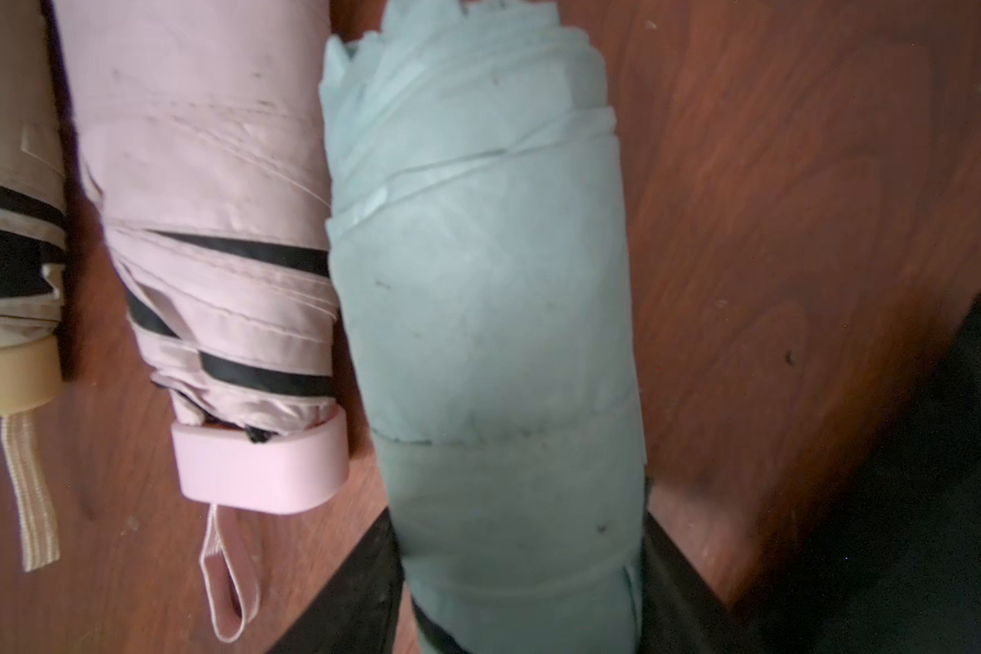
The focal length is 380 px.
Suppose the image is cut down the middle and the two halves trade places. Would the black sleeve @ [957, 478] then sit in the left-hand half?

Yes.

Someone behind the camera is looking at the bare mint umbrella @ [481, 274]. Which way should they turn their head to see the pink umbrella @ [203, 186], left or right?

Left.

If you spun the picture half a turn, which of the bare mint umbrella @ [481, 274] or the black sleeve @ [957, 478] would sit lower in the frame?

The bare mint umbrella.

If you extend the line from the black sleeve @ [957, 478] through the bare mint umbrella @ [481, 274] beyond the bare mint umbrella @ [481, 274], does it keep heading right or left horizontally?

Left.

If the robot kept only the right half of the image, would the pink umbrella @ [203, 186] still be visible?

No.

